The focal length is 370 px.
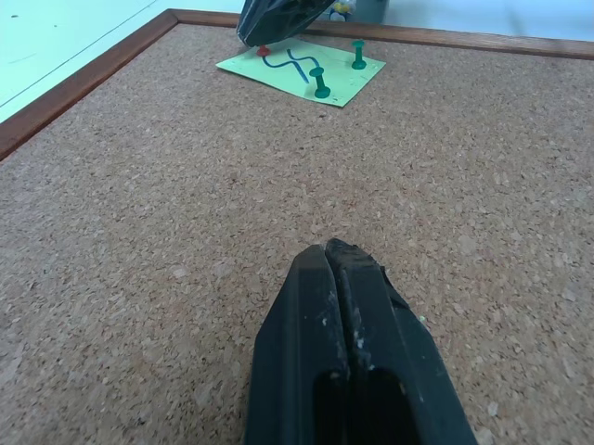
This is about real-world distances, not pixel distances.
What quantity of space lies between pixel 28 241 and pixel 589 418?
159 millimetres

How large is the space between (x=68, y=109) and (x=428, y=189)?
16.5 cm

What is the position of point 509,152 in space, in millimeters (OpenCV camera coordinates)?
(81, -28, 138)

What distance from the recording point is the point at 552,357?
0.09 meters

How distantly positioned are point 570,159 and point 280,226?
11.2 cm

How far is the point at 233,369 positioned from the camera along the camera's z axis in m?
0.09

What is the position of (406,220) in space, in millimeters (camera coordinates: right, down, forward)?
(36, -2, 118)

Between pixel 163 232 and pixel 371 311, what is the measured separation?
0.08m

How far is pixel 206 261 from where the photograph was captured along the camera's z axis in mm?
109

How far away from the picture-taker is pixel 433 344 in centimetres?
6.9

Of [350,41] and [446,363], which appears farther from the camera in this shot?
[350,41]

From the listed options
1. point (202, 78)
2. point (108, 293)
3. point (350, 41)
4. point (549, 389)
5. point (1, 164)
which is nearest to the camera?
point (549, 389)

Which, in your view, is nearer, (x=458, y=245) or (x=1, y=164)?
(x=458, y=245)

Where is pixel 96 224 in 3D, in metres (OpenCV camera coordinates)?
(-0.066, 0.000, 0.120)

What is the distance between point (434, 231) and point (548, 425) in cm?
5.6

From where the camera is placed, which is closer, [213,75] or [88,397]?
[88,397]

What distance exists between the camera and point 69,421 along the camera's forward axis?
0.08 m

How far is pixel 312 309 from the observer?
70mm

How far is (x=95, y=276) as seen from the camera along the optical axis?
0.11 m

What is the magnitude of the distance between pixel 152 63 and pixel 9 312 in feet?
0.50

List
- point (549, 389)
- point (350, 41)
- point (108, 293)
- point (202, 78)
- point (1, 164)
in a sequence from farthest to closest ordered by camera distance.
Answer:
point (350, 41) > point (202, 78) > point (1, 164) > point (108, 293) > point (549, 389)

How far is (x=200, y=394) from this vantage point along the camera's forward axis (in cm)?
8.4

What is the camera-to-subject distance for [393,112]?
0.520 feet
